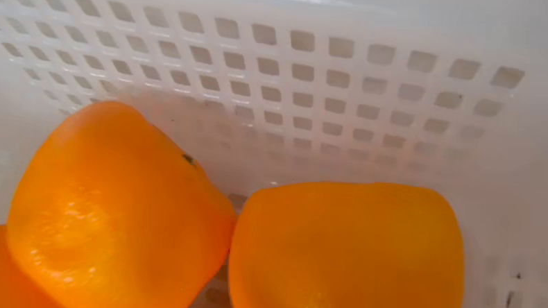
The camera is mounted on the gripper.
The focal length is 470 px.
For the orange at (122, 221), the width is 6.3 centimetres.
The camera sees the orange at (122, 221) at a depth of 13.2 centimetres.
